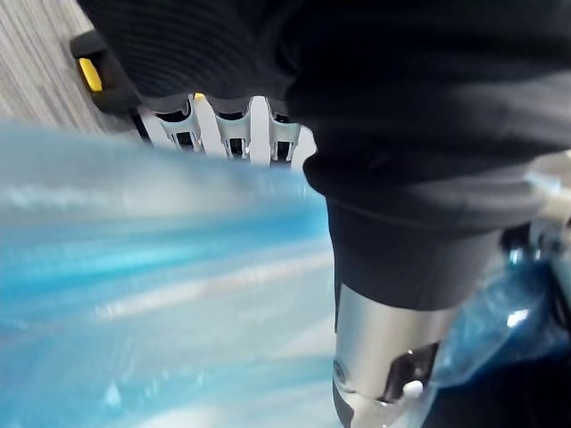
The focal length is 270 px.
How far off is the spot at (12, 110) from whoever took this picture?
The camera is 30.2 in from the spot at (12, 110).
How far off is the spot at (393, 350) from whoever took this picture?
The camera is 3.6 in from the spot at (393, 350).
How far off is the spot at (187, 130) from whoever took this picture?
The camera is 5.3 in from the spot at (187, 130).
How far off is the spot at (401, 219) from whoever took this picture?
The camera is 2.6 in from the spot at (401, 219).
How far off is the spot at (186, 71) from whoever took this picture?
The camera is 2.9 in from the spot at (186, 71).
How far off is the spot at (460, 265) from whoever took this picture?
The camera is 2.8 in from the spot at (460, 265).
